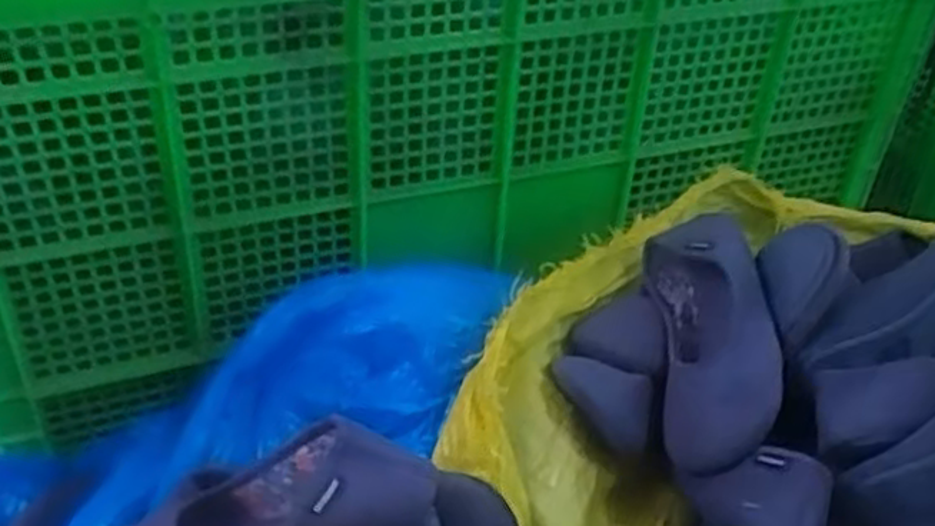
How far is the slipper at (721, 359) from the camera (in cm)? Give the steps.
Opposite edges: (699, 215), (731, 467)
Real size across the view ~ 21.2 cm
Size in pixels = sqrt((731 - 699)**2 + (467 - 215)**2) = 254 px
Focal length ~ 950 px
Distance = focal length * real size / size in pixels = 950 * 21.2 / 254 = 79.3 cm
